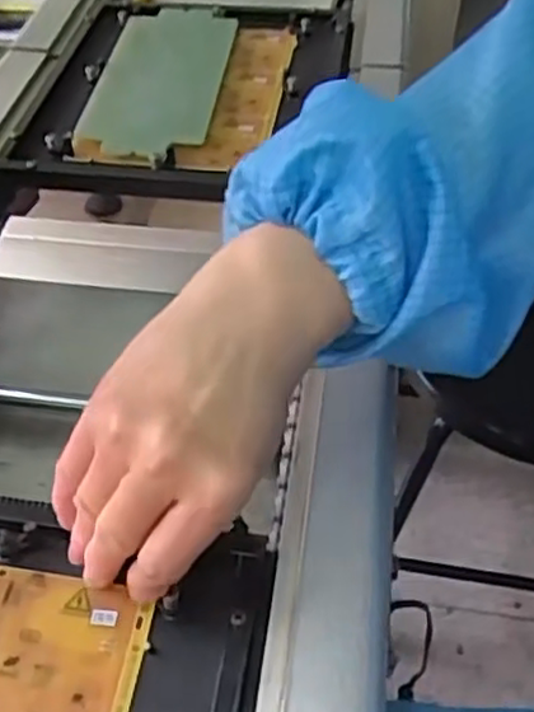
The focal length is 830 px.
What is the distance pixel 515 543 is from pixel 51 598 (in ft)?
3.27

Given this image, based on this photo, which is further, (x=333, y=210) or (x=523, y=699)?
(x=523, y=699)

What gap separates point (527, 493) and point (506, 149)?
1.03 metres

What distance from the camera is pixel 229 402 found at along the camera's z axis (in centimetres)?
29.7

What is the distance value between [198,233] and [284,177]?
26.18 inches

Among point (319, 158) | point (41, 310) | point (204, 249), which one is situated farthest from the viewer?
point (204, 249)

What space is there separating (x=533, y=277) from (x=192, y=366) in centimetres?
14.9

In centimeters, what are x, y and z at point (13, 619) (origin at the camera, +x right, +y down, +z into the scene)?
(-10.7, 11.2, 34.1)

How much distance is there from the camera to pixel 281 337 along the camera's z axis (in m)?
0.32

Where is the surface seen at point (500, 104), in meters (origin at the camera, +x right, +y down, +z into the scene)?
(0.087, -0.094, 0.319)

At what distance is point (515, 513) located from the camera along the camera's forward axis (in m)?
1.25

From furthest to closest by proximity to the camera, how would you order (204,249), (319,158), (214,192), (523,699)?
(523,699) → (204,249) → (214,192) → (319,158)

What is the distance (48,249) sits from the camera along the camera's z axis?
3.247 ft

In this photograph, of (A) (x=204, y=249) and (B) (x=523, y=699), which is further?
(B) (x=523, y=699)

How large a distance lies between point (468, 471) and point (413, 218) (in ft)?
3.39

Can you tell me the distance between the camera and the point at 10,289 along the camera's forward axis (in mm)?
652

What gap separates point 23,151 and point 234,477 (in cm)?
38.4

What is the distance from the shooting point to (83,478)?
0.32 m

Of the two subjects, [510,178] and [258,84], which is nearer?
[510,178]

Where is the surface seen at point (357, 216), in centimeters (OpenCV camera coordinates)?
(3.2, -5.0, 30.1)

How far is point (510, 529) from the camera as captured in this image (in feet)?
4.06

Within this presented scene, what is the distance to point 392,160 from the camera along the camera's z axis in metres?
0.29

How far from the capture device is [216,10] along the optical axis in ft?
2.38
